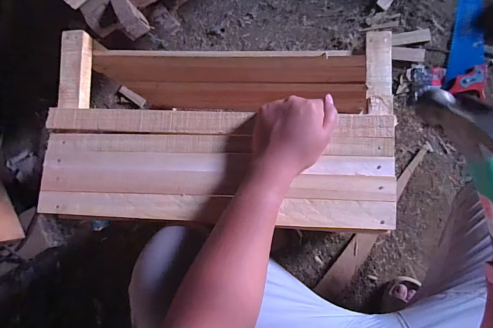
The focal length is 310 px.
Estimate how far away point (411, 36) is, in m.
0.791
